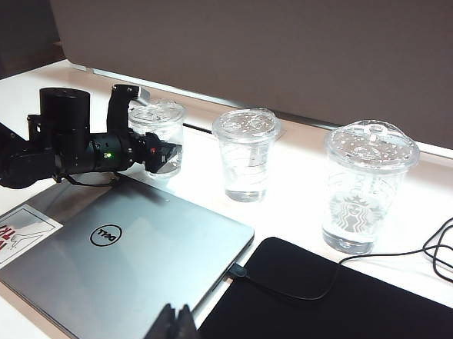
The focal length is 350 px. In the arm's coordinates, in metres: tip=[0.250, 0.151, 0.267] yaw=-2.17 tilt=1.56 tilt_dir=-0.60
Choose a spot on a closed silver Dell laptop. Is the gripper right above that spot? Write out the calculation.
Closed silver Dell laptop: pixel (133, 264)
Spot straight below the gripper: below the image
Offset right in the image ~ -0.091 m
Offset up in the image ~ 0.239 m
Image right, in the arm's axes = (cos(yaw), sin(yaw)) = (cos(-2.17), sin(-2.17)) = (-0.564, -0.826)
Image up, in the arm's axes = (-sin(yaw), cos(yaw)) = (0.826, -0.564)
Move = offset right * image right + offset up * image up = -0.091 * (-0.564, -0.826) + 0.239 * (0.826, -0.564) = (0.249, -0.060) m
Goal = tip + move = (0.250, 0.151) + (0.249, -0.060) = (0.499, 0.091) m
Length of the move = sqrt(0.249**2 + (-0.060)**2) = 0.256 m
Lined up (within 0.02 m)? 0.256 >= 0.02, so no
